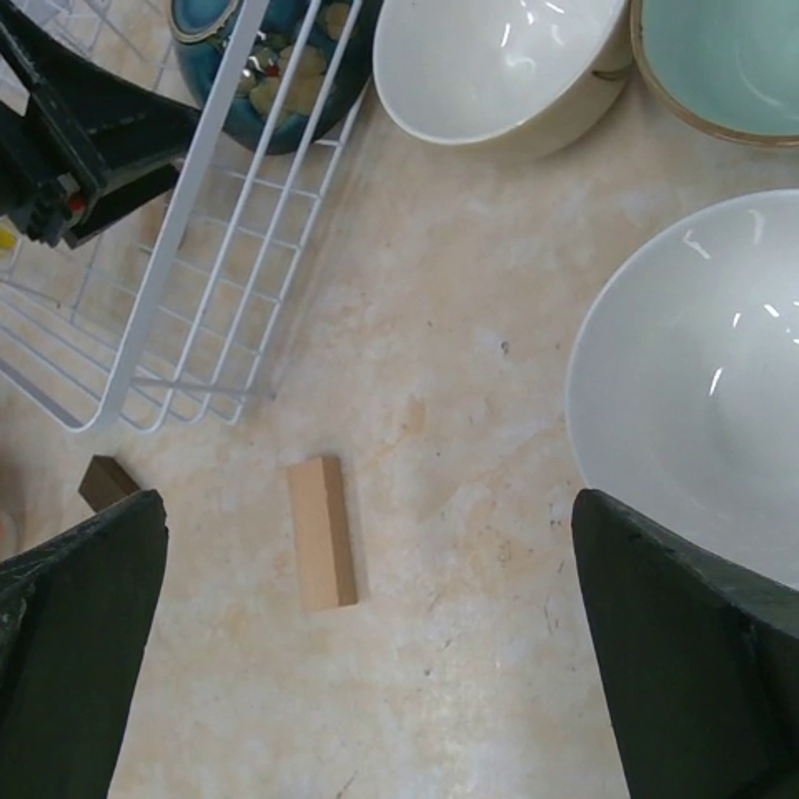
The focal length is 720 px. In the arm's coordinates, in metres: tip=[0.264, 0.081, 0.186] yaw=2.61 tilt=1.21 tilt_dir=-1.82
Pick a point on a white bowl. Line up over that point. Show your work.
White bowl: pixel (788, 383)
Where the gripper would land: (634, 546)
Gap right in the image ≈ 0.062 m
Gap up in the image ≈ 0.056 m
Image right, in the arm's axes = (cos(yaw), sin(yaw)) = (cos(2.61), sin(2.61)) = (-0.862, 0.507)
Image up, in the arm's axes = (-sin(yaw), cos(yaw)) = (-0.507, -0.862)
Move = gap right · image right + gap up · image up = 0.062 · (-0.862, 0.507) + 0.056 · (-0.507, -0.862) = (-0.082, -0.017) m
New position = tip + move = (0.264, 0.081) + (-0.082, -0.017) = (0.182, 0.064) m
Distance to move = √((-0.082)² + (-0.017)²) = 0.084 m
Lined up before moving (within 0.02 m)? 0.084 ≥ 0.02, so no
